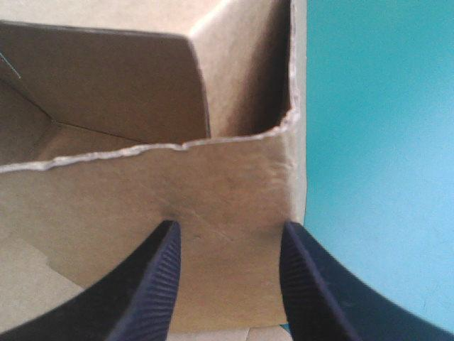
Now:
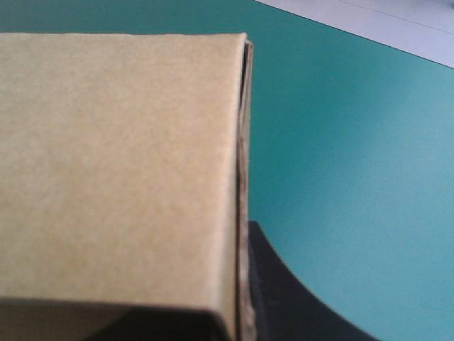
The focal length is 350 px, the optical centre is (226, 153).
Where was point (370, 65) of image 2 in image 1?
out of view
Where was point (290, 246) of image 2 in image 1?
[328, 138]
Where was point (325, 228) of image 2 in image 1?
[364, 124]
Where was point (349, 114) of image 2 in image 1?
[409, 20]
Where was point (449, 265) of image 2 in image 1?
out of view
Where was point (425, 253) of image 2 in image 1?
out of view
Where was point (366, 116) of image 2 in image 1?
[427, 22]
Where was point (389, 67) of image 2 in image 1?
out of view
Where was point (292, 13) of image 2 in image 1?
out of view
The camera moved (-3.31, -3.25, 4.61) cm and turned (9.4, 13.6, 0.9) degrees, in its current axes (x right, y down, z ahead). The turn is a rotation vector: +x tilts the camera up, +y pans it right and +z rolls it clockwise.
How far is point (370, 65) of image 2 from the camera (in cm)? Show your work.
Same point in image 1: out of view, so can't triangulate
Depth by eye ≈ 40.1 cm
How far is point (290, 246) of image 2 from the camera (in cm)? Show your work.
Same point in image 1: (328, 138)
Lens distortion: small
With the camera's turn undone = (328, 138) rotated by (-9.4, -13.6, -0.9) degrees = (243, 194)
Disparity in y = 194 - 246 = -52 px
Pixels from centre = 194 - 153 = 41 px
Depth = (focal length × move down - pixels from centre × move ahead) / disparity = (350 × (-3.25) - 41 × 4.61) / (-52) = (-1137.5 - 189.01) / (-52) = -1326.51 / (-52) = 25.5 cm
